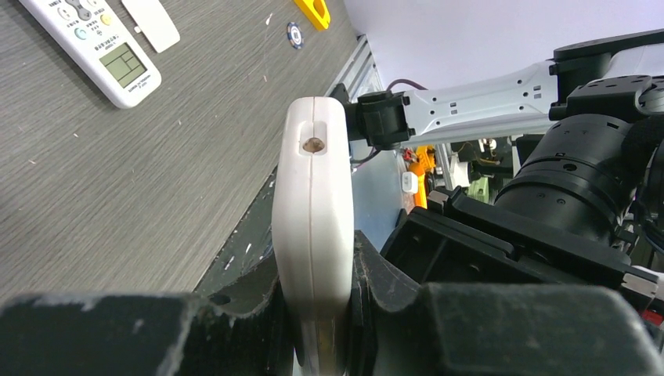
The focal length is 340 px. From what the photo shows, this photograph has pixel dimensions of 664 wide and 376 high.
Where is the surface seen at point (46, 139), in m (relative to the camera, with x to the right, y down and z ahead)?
(-0.204, -0.035, 0.238)

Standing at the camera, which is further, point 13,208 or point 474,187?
point 474,187

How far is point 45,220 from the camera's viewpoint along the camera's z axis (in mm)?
235

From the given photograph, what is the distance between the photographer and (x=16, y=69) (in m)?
0.226

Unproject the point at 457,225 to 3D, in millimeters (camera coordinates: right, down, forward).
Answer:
(58, 17, 155)

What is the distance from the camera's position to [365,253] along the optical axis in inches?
4.19

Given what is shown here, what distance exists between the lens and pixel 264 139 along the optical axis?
44.8cm

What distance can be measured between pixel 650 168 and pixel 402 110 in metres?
0.353

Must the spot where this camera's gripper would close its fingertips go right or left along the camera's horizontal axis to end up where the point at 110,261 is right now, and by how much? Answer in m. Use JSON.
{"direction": "left", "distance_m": 0.176}

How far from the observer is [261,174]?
44.0 cm

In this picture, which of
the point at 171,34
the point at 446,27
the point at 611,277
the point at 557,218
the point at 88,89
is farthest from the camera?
the point at 446,27

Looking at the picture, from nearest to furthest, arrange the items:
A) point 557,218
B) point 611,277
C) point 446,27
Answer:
point 611,277 < point 557,218 < point 446,27

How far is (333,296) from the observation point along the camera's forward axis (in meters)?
0.074

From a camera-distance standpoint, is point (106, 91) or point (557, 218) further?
point (106, 91)

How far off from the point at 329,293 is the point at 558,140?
185mm

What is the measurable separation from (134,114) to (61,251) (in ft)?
0.410

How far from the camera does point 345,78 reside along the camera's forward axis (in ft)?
2.225

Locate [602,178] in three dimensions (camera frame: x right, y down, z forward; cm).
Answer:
(13.7, -0.5, 16.9)

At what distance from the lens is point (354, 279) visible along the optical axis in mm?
86

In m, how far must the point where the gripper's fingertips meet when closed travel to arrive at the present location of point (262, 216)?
0.300

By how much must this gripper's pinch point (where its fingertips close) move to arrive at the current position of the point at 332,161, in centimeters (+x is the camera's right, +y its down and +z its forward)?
(0.3, -2.4, -7.7)

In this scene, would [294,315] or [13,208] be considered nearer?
[294,315]

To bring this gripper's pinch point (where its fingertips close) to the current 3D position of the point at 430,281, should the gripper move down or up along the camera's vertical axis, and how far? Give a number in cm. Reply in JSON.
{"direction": "down", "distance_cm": 2.5}

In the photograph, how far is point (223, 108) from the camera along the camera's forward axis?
38.9cm

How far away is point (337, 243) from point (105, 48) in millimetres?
284

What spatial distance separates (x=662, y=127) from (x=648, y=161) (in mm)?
19

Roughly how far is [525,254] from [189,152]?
12.26 inches
